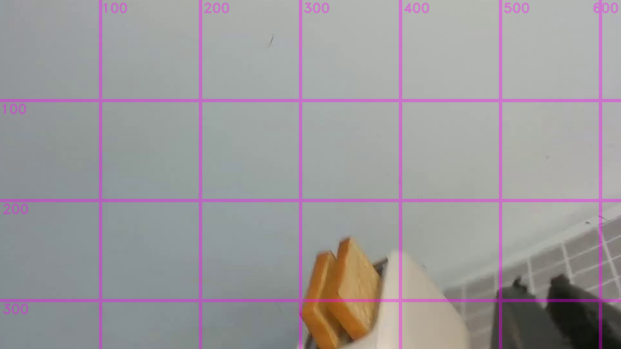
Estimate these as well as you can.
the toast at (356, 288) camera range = 57.7cm
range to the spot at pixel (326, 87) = 77.7cm
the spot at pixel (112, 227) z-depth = 95.1cm
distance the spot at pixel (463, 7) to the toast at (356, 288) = 36.0cm
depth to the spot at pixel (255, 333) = 101.3cm
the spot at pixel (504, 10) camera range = 69.4cm
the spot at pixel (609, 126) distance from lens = 73.2cm
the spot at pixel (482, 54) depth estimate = 72.0cm
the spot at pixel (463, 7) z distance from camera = 70.0cm
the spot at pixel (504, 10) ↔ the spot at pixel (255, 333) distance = 65.2cm
